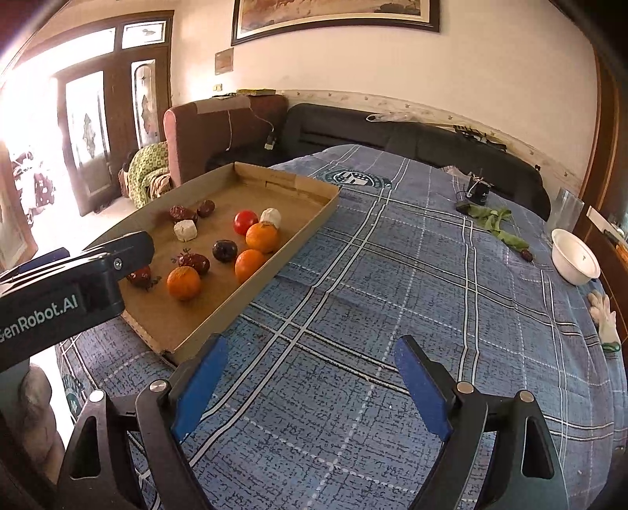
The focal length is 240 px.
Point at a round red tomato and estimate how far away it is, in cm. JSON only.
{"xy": [245, 218], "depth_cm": 26.7}
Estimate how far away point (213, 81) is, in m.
1.874
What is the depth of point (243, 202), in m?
0.340
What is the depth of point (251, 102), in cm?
135.0
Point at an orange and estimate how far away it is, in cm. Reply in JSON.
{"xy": [184, 280], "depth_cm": 18.7}
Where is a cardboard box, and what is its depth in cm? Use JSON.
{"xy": [175, 328], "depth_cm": 17.7}
